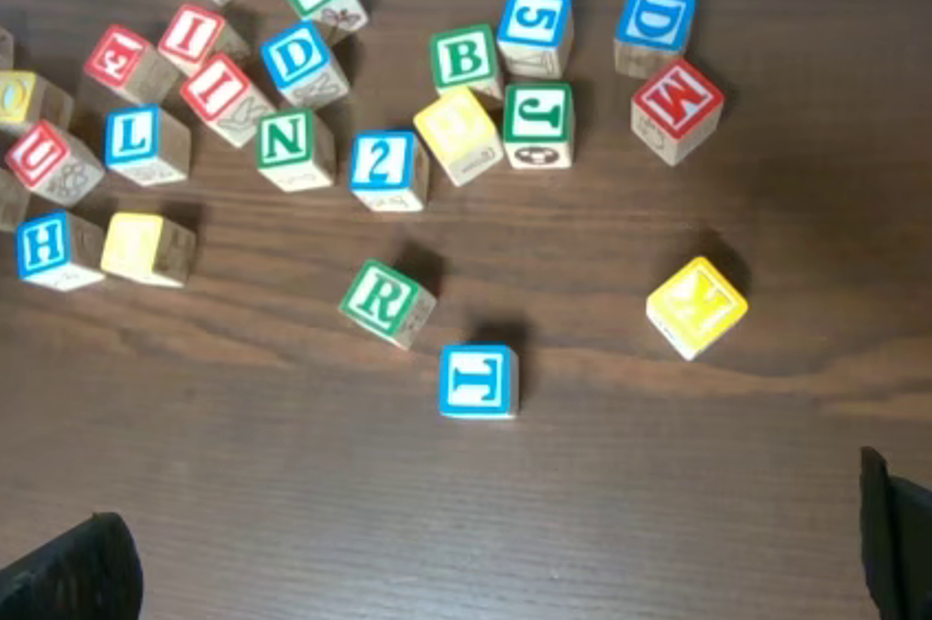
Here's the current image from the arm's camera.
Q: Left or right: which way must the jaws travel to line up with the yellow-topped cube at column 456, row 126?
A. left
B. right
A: A
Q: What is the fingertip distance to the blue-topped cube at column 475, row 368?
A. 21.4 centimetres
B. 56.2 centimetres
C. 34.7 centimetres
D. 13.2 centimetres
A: A
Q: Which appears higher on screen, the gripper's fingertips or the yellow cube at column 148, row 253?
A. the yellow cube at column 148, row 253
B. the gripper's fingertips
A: A
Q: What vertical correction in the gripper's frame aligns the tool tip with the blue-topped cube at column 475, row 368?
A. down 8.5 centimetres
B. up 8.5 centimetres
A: A
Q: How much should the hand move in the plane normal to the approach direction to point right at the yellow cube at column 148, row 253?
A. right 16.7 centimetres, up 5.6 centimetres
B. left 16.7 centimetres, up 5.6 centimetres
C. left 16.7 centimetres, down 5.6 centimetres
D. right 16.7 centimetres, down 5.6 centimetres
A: C
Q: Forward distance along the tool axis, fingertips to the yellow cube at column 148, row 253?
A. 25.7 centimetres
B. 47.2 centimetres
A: A
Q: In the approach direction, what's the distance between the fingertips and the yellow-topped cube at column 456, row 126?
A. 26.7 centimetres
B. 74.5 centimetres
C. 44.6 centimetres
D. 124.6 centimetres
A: A
